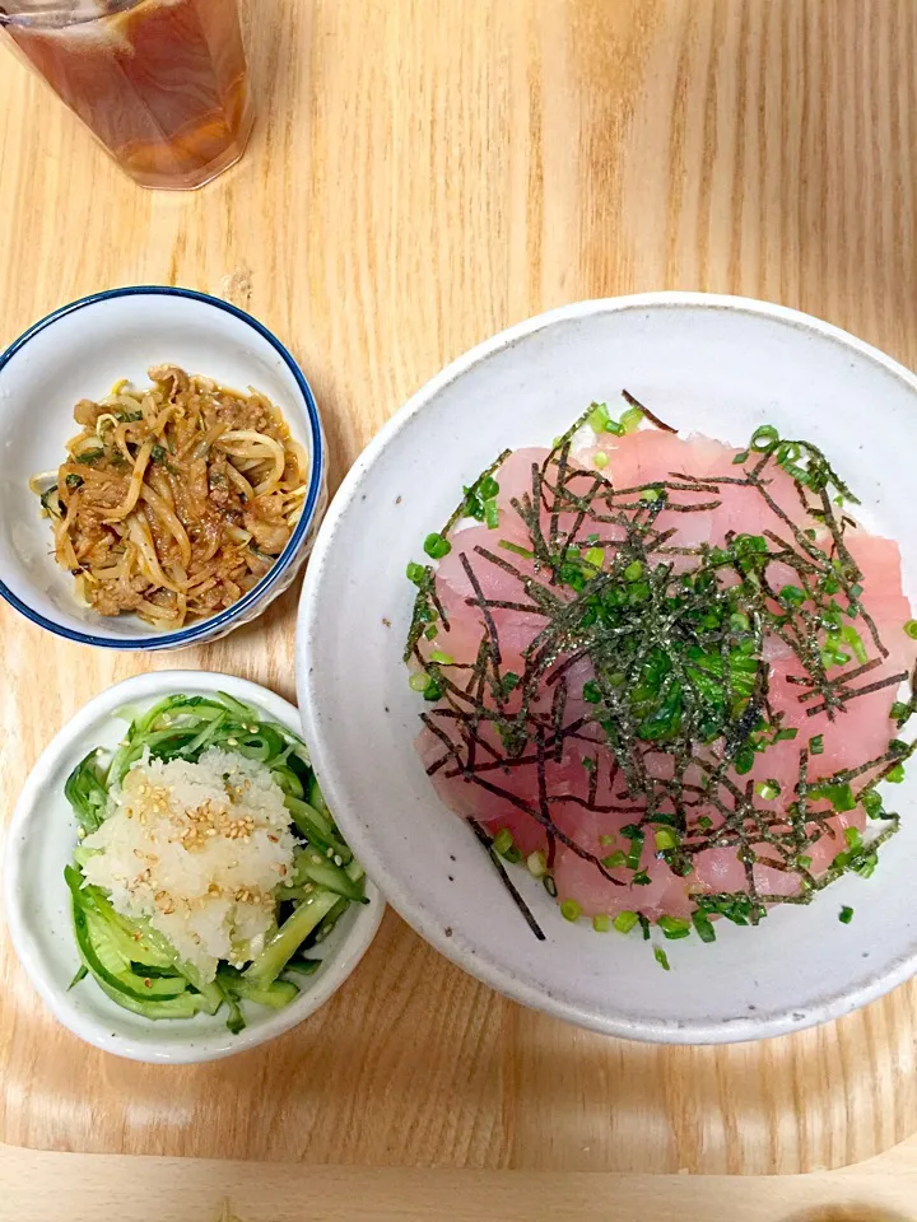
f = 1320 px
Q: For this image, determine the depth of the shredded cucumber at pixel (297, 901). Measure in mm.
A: About 367 mm
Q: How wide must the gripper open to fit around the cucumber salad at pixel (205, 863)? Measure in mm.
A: About 87 mm
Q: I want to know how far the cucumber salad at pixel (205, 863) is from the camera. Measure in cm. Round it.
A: About 35 cm
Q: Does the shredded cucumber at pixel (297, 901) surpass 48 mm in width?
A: Yes
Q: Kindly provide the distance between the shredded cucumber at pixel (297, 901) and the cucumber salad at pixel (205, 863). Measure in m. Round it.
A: About 0.03 m
